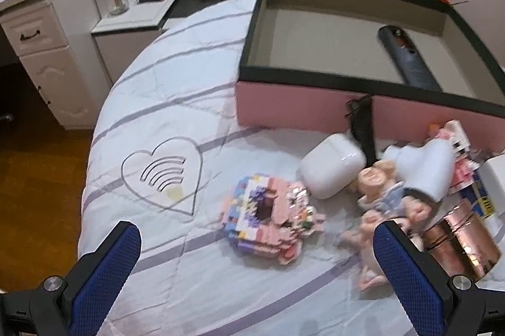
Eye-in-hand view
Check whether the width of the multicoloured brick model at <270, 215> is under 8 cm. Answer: yep
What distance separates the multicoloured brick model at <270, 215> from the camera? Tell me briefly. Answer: 16.4 cm.
